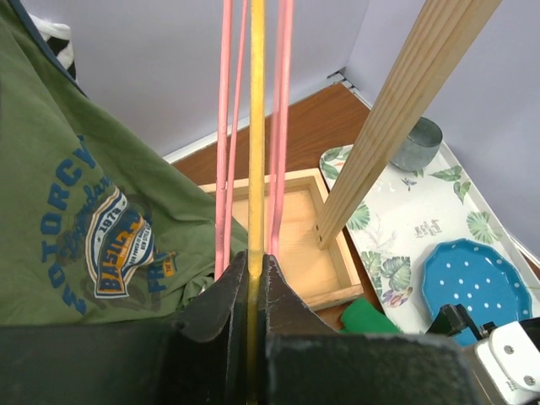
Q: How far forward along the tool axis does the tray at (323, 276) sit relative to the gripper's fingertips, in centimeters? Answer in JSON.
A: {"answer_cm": 20.1}
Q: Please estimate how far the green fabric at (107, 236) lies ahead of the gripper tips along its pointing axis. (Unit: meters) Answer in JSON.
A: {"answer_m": 0.152}
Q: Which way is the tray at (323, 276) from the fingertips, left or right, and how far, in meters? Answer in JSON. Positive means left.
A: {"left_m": -0.091}
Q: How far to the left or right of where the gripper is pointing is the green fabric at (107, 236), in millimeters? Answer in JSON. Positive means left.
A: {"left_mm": 191}
